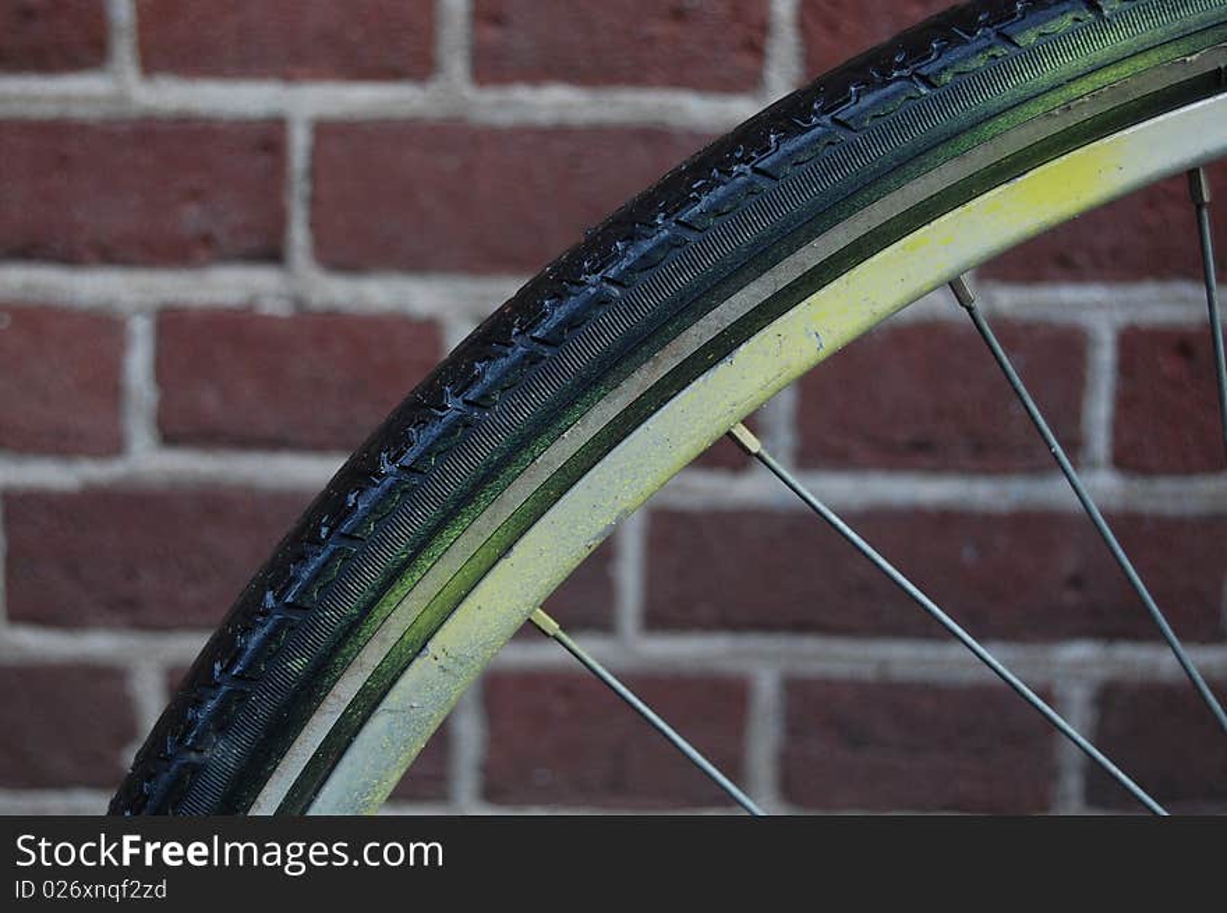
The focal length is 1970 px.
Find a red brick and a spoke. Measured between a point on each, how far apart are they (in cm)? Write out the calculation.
Red brick: pixel (476, 190), depth ≈ 60.4 cm
Spoke: pixel (939, 612), depth ≈ 44.8 cm
Gap across the image ≈ 16.5 cm
Depth gap = 60.4 − 44.8 = 15.6 cm
Total distance = √(gap across the image² + depth gap²) = √(16.5² + 15.6²) = 22.7 cm
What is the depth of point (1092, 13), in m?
0.42
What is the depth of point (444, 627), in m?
0.44
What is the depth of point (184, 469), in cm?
61.9
